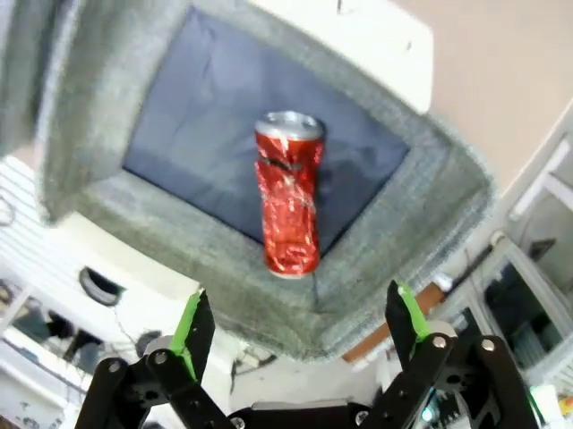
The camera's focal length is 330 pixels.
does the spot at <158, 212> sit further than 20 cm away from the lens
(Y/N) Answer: Y
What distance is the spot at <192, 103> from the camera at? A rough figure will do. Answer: 25 cm
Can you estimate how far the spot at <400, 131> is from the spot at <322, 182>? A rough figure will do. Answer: 8 cm
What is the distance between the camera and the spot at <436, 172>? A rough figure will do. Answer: 24 cm
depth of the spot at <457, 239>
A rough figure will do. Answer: 20 cm
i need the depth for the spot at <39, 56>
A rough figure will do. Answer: 18 cm
